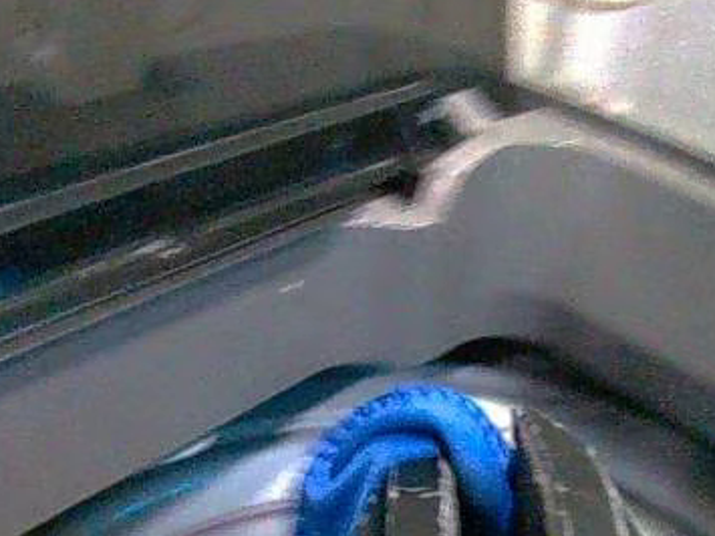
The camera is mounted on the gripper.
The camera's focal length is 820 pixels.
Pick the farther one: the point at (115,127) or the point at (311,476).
point at (115,127)
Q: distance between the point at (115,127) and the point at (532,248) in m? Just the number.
0.17
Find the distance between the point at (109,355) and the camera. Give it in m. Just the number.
0.25
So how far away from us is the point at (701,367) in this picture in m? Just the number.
0.31
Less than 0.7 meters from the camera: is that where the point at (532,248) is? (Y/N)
Y
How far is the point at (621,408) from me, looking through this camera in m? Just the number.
0.34
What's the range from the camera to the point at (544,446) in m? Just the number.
0.09
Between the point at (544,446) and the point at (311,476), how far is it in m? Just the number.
0.03
